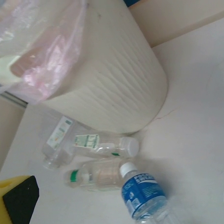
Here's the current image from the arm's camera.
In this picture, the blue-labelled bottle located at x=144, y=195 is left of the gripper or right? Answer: Going by the photo, right.
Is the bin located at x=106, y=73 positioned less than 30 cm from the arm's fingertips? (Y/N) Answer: Y
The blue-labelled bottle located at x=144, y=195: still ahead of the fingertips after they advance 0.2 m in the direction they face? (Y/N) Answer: N
